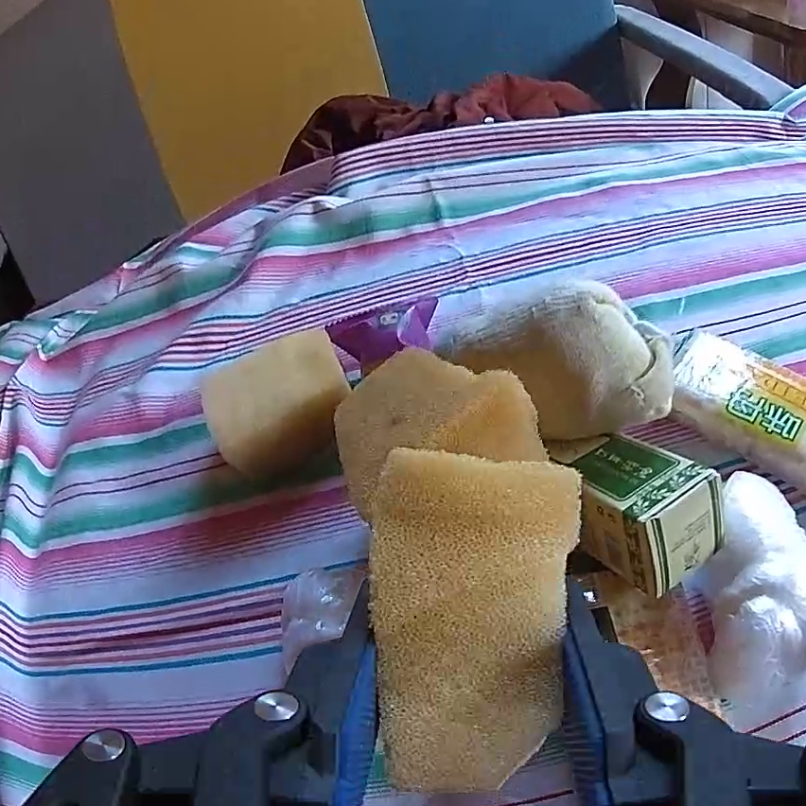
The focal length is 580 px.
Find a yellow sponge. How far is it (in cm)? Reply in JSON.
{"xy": [473, 594], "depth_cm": 9.9}
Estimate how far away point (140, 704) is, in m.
0.194
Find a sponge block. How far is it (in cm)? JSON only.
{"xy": [274, 405], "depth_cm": 24.0}
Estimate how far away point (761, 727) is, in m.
0.156
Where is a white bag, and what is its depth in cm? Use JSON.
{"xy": [766, 594], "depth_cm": 15.2}
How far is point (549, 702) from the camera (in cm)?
9.7
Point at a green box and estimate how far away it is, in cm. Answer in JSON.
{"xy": [653, 509], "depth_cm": 15.4}
